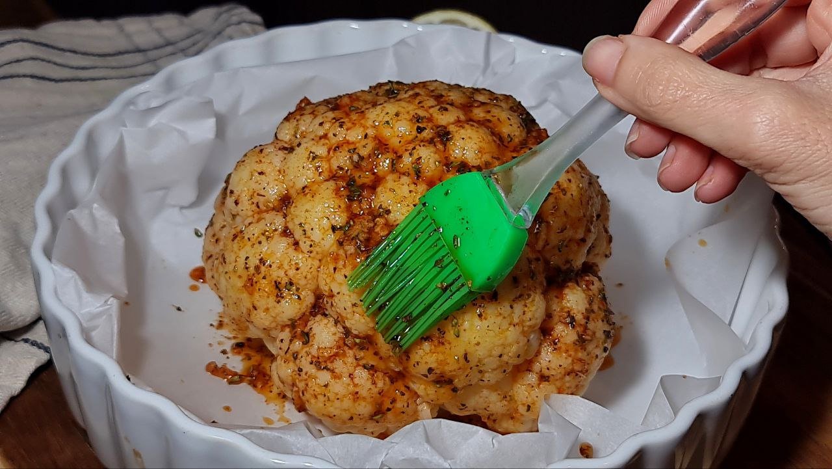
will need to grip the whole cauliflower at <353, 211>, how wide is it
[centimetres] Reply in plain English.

The whole cauliflower at <353, 211> has a width of 15.5cm.

